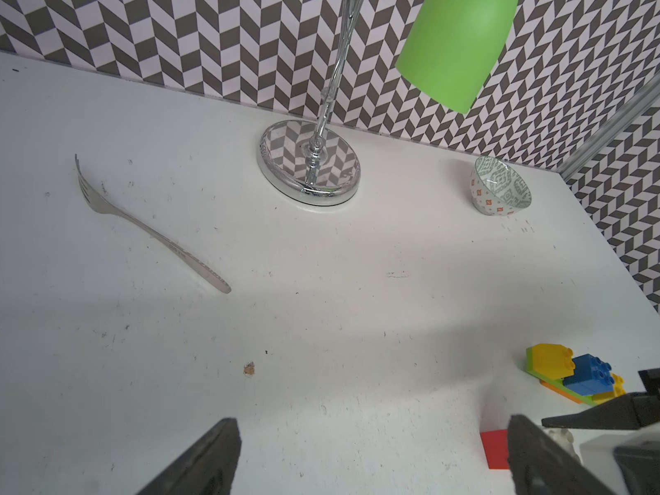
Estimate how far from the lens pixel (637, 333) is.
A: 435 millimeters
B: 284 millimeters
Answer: A
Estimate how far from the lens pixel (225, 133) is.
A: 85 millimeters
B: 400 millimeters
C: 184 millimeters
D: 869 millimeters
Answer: B
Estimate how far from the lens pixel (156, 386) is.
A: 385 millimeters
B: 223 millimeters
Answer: B
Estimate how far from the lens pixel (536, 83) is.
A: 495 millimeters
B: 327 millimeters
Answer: A
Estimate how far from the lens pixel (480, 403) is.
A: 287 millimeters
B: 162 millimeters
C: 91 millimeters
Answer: A
